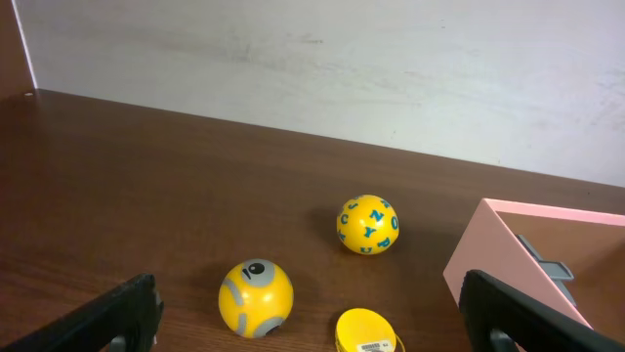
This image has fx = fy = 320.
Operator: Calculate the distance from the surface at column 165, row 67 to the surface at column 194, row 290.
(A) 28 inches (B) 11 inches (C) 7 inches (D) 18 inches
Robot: D
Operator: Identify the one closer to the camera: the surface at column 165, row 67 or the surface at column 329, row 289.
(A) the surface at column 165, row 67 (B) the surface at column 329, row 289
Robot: B
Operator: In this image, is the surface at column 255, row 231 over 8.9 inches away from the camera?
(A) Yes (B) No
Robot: A
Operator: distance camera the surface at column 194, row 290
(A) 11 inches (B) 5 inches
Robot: A
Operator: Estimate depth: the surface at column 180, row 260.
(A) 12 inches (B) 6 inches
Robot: A
